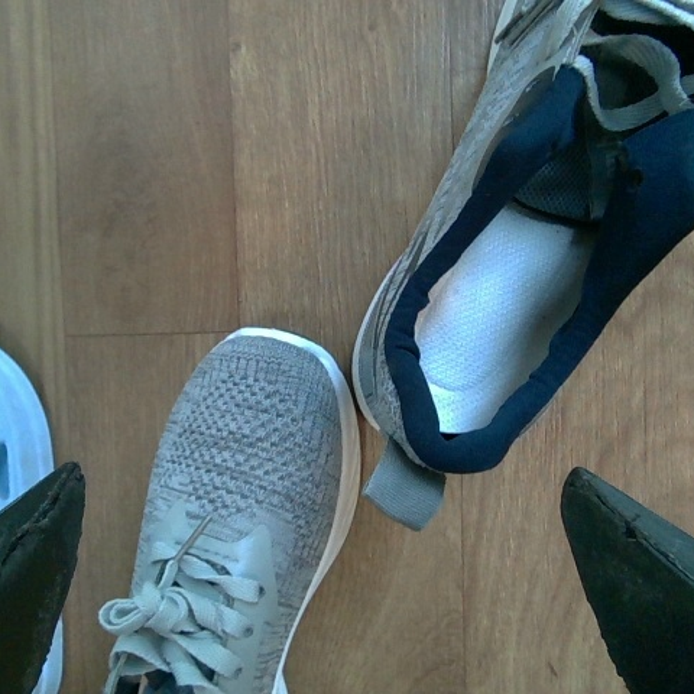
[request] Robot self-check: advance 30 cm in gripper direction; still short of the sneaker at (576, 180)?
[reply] No
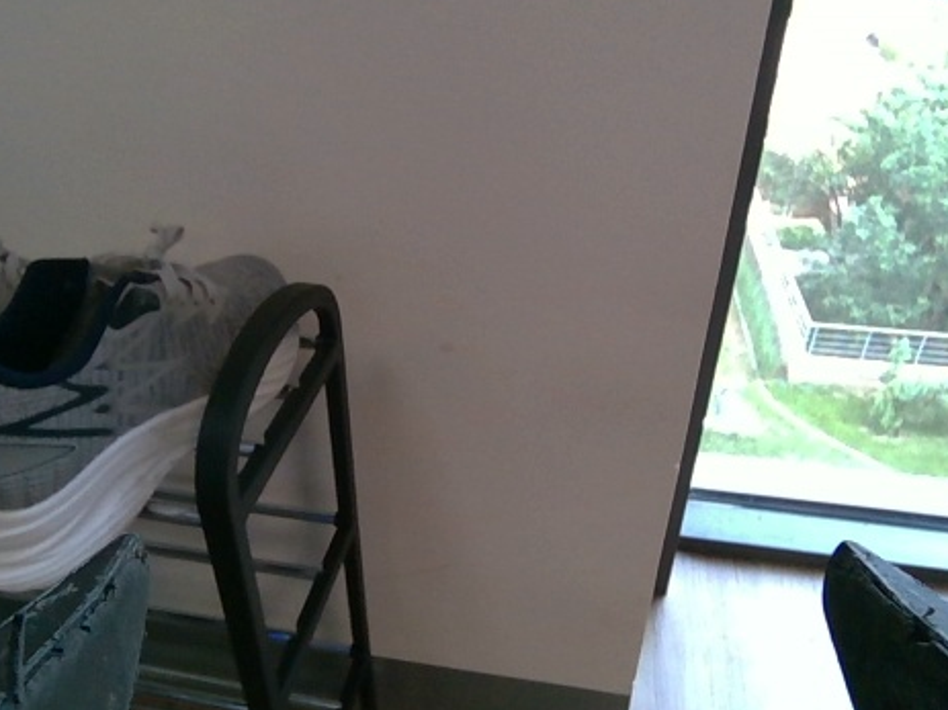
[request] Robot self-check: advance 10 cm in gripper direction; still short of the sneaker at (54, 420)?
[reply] Yes
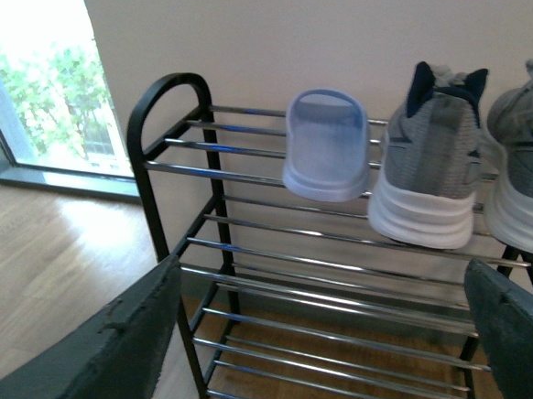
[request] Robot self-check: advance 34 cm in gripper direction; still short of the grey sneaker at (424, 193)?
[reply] No
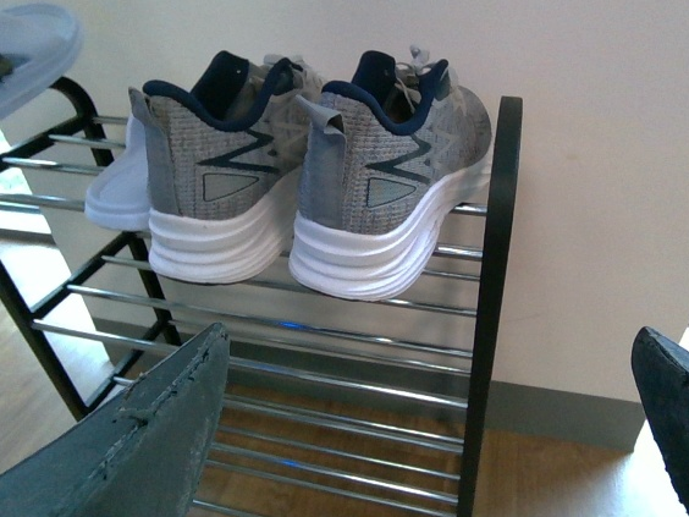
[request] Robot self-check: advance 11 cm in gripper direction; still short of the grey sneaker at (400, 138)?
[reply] Yes
